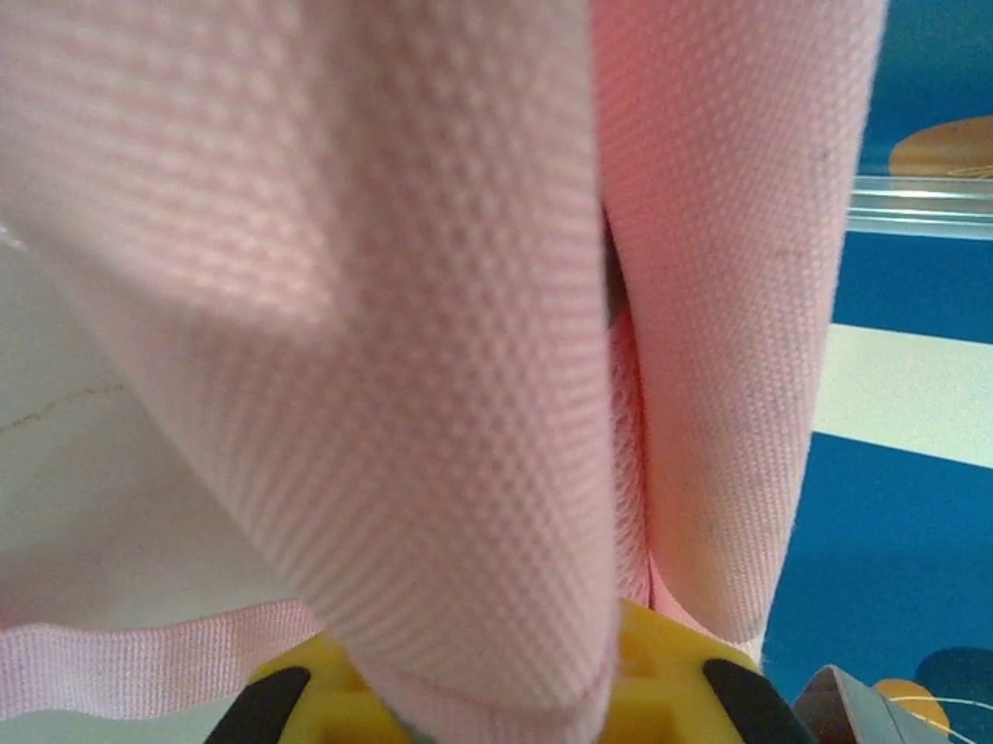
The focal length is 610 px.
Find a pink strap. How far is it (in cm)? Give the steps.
Position in the image: (149, 673)
Opposite edges: (156, 628), (164, 713)
Apparent size = √((164 - 156)² + (713 - 628)²) = 85 px
Actual size ≈ 2.2 cm
Distance = focal length · actual size / apparent size = 610 · 2.2 / 85 = 15.8 cm
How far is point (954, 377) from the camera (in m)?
0.557
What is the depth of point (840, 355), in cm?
60.0
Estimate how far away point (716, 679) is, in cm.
6.0
